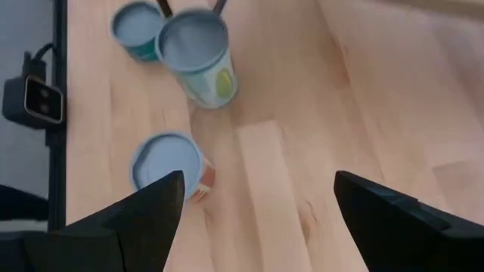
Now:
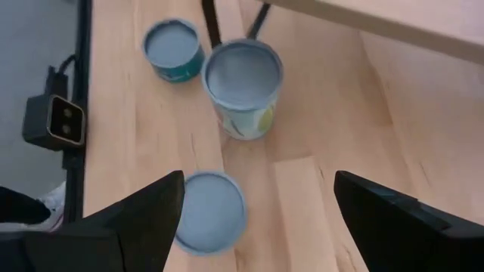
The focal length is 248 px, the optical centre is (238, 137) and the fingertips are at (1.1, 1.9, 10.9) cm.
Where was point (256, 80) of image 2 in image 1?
[206, 45]
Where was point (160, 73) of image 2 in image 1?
[131, 53]
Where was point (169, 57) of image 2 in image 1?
[136, 36]
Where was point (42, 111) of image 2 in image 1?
[20, 92]
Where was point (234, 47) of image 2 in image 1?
[183, 18]
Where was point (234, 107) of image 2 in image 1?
[185, 69]
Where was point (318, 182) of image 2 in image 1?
[279, 143]
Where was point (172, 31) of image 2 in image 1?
[138, 12]
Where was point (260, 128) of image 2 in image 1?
[220, 94]
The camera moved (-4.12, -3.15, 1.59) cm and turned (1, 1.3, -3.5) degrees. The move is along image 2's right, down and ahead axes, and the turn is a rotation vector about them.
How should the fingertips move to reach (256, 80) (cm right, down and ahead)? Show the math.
Match in image 1: (206, 45)
Lens distortion: small
Corrected for the turn = (206, 45) rotated by (-1, -1.3, 3.5) degrees = (206, 48)
Parallax in x = 206 − 256 = -50 px
Pixels from centre = 206 − 238 = -32 px
Depth = (focal length × move right − pixels from centre × move ahead) ÷ parallax = (248 × (-4.12) − (-32) × 1.59) ÷ (-50) = (-1021.76 − (-50.88)) ÷ (-50) = -970.88 ÷ (-50) = 19.4 cm
Right of the camera = (x − centre x) × depth ÷ focal length = (256 − 238) × 19.4 ÷ 248 = 1.4 cm
Down from the camera = (y − centre y) × depth ÷ focal length = (80 − 137) × 19.4 ÷ 248 = -4.5 cm
From the fingertips = (right, down, depth) − fingertips = (1.4, -4.5, 19.4) − (1.1, 1.9, 10.9) = (0.3, -6.4, 8.5) cm
Would closing now pinch that exact spot? no
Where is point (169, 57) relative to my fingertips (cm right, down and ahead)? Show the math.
Match in image 1: (136, 36)
Lens distortion: small
Corrected for the turn = (136, 36) rotated by (-1, -1.3, 3.5) degrees = (136, 34)
Parallax in x = 136 − 169 = -33 px
Pixels from centre = 136 − 238 = -102 px
Depth = (focal length × move right − pixels from centre × move ahead) ÷ parallax = (248 × (-4.12) − (-102) × 1.59) ÷ (-33) = (-1021.76 − (-162.18)) ÷ (-33) = -859.58 ÷ (-33) = 26.0 cm
Right of the camera ≈ -7.4 cm
Down from the camera ≈ -8.4 cm
From the fingertips = (right, down, depth) − fingertips = (-7.4, -8.4, 26.0) − (1.1, 1.9, 10.9) = (-8.5, -10.3, 15.1) cm
Would closing now pinch that exact spot? no
